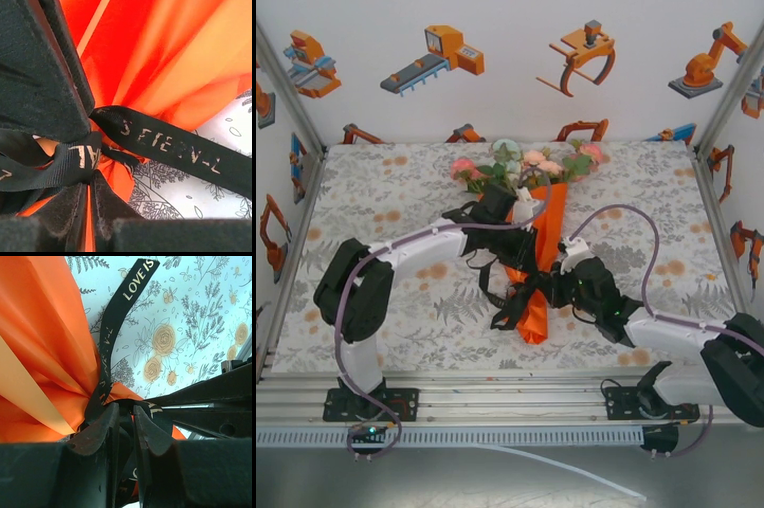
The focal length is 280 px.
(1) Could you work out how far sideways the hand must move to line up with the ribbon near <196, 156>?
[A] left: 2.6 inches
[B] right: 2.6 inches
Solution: B
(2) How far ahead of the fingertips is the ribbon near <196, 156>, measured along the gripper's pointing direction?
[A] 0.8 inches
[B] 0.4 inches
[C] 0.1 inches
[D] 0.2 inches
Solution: A
